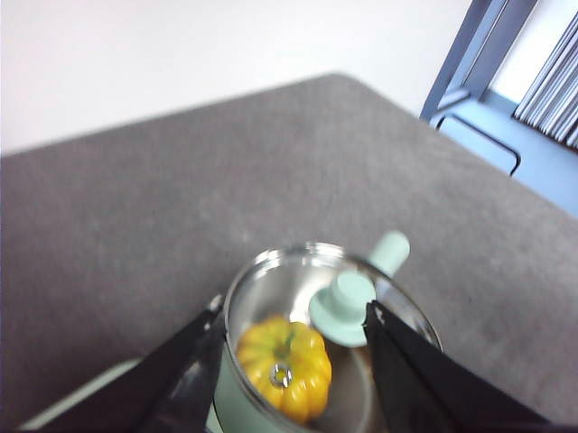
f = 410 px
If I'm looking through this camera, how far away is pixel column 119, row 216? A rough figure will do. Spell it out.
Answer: Five hundred three millimetres.
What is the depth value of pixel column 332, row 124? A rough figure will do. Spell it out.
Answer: Seven hundred ninety-three millimetres.
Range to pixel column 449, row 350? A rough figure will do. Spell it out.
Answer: Four hundred eighty-one millimetres.
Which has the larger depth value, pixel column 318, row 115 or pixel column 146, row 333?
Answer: Pixel column 318, row 115.
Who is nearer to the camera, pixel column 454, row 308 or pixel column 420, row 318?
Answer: Pixel column 420, row 318.
